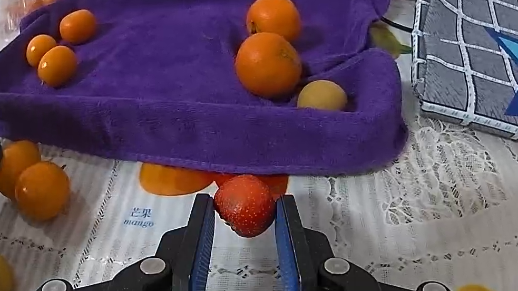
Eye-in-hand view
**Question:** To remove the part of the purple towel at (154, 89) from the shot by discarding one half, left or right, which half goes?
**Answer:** Left

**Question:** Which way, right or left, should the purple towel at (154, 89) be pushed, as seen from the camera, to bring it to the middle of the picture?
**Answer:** Right

